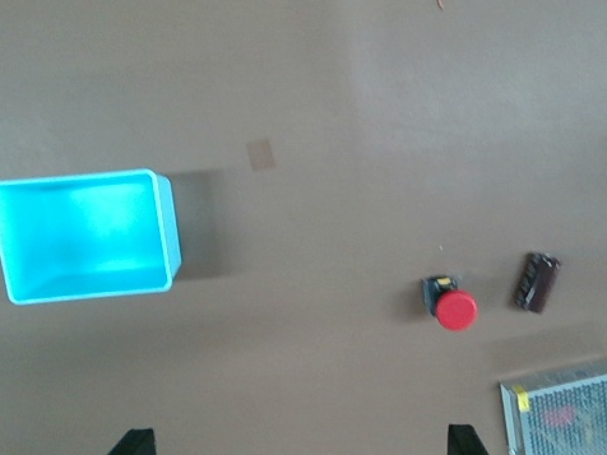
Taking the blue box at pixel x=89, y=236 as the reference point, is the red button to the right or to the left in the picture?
right
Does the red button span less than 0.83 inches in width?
nope
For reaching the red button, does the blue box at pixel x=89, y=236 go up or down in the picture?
down
